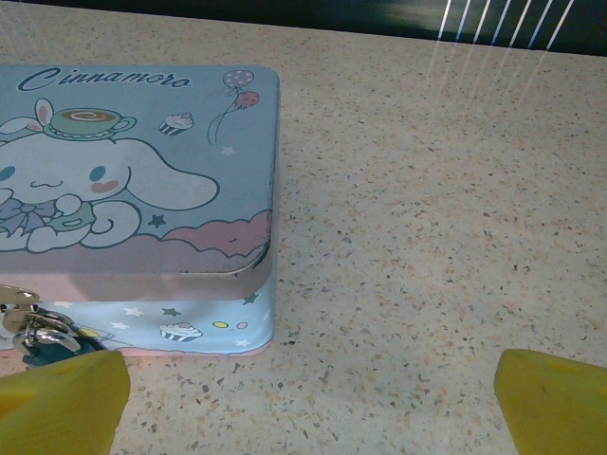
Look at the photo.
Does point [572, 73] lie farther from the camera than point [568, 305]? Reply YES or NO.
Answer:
YES
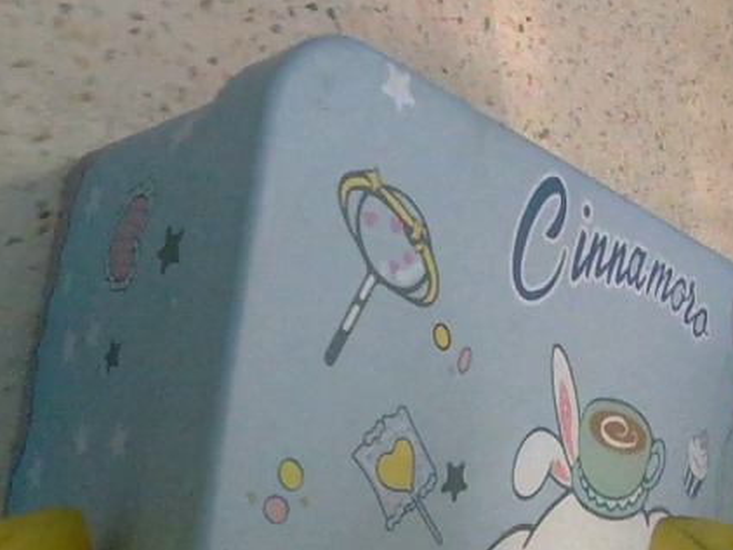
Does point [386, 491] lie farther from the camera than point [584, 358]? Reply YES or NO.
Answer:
NO
